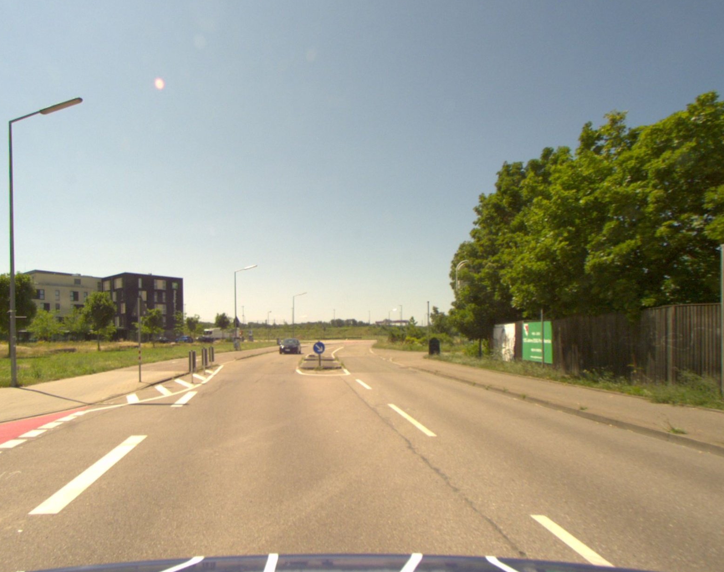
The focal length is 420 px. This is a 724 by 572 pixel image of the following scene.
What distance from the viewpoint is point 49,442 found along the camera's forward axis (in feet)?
19.1

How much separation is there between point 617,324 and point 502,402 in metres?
4.06

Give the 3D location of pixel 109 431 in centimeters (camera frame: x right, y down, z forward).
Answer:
(-456, 260, 665)

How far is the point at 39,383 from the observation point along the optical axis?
39.9ft

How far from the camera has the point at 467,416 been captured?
8.90 meters

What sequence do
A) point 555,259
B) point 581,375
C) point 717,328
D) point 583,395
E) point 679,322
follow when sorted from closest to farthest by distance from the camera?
1. point 717,328
2. point 679,322
3. point 583,395
4. point 581,375
5. point 555,259

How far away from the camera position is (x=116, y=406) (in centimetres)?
933

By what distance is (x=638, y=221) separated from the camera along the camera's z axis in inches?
486

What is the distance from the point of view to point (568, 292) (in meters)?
13.0

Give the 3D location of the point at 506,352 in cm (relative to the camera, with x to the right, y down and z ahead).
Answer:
(603, 305, 2010)

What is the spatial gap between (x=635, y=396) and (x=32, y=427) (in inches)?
507

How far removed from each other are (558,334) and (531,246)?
4.24 metres

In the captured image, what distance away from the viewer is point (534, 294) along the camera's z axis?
14668 millimetres

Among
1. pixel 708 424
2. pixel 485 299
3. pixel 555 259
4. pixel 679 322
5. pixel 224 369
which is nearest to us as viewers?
pixel 708 424

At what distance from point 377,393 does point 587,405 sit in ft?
15.6

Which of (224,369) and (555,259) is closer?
(555,259)

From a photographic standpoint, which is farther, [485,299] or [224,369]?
[485,299]

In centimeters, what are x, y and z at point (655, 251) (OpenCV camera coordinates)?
(647, -64, 1160)

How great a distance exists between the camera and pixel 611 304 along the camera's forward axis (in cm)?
1368

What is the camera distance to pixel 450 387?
45.7 feet

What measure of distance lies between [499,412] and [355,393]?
384 cm

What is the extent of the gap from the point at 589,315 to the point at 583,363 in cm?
190
